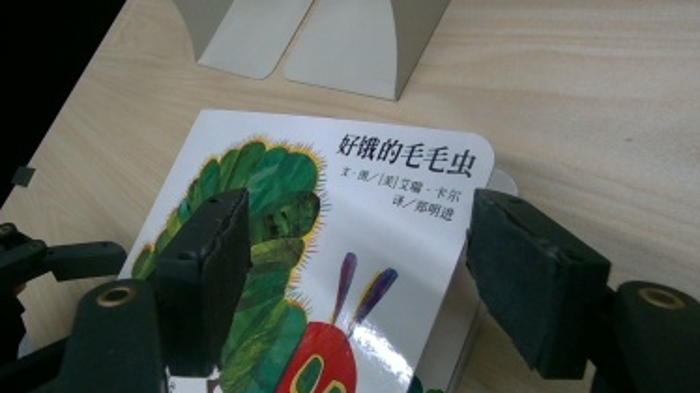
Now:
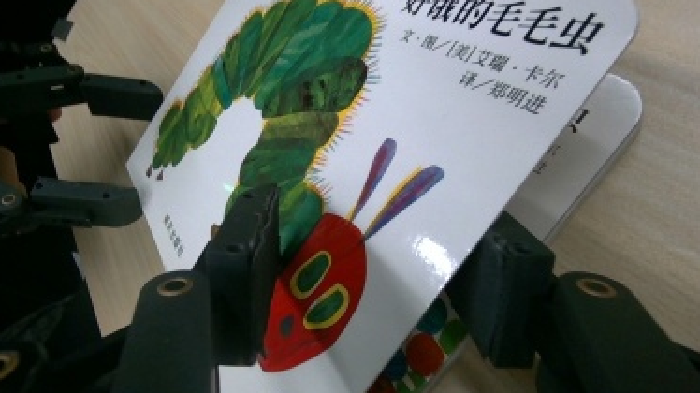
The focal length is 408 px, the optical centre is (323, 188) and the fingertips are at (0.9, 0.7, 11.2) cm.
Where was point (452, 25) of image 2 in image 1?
[377, 162]
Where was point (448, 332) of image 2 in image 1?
out of view
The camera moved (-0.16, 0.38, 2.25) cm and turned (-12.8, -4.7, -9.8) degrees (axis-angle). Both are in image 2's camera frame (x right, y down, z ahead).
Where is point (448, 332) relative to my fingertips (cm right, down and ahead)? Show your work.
Same point in image 1: out of view, so can't triangulate
Estimated depth ≈ 9.1 cm
Right of the camera = (x - centre x) * depth / focal length = (448 - 323) * 9.1 / 408 = 2.8 cm
Down from the camera = (y - centre y) * depth / focal length = (332 - 188) * 9.1 / 408 = 3.2 cm
Offset = (right, down, depth) - fingertips = (2.8, 3.2, 9.1) - (0.9, 0.7, 11.2) = (1.9, 2.5, -2.1) cm
Would the fingertips close on that exact spot? maybe
